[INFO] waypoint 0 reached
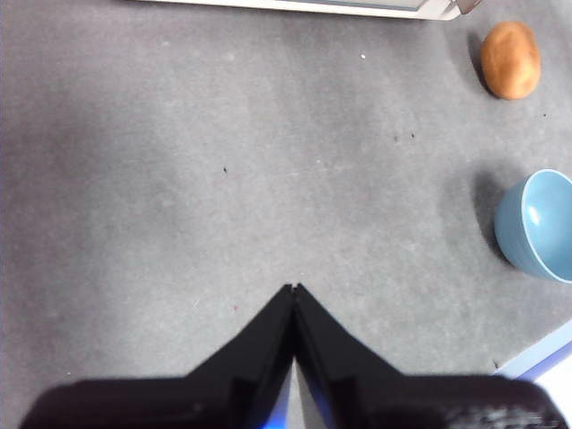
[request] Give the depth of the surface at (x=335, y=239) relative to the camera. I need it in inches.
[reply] 14.4
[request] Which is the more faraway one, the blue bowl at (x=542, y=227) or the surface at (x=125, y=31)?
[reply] blue bowl at (x=542, y=227)
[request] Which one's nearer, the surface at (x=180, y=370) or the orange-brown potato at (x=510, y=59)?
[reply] surface at (x=180, y=370)
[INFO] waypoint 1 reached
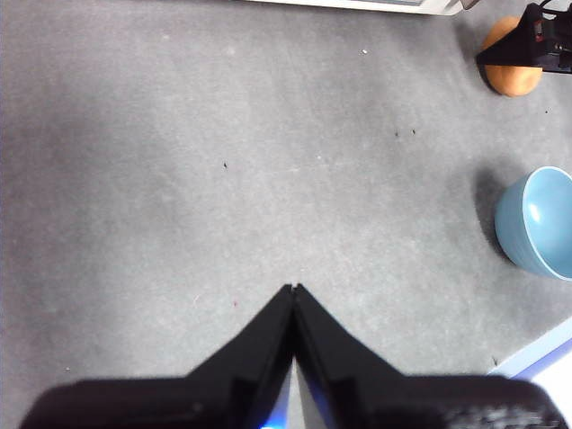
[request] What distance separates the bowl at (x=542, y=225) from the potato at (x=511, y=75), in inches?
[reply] 7.0
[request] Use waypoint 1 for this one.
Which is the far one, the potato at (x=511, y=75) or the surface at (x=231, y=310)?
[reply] potato at (x=511, y=75)
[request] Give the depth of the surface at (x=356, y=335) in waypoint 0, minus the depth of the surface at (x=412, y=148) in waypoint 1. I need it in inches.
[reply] -2.9
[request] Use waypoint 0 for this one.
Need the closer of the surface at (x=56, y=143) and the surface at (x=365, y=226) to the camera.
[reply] surface at (x=56, y=143)
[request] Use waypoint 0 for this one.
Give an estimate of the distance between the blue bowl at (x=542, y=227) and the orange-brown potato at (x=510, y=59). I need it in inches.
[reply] 7.8
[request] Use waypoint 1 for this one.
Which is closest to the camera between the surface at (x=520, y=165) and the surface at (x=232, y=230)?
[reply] surface at (x=232, y=230)
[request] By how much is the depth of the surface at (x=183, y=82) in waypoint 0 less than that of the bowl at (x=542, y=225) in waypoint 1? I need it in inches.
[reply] 5.0
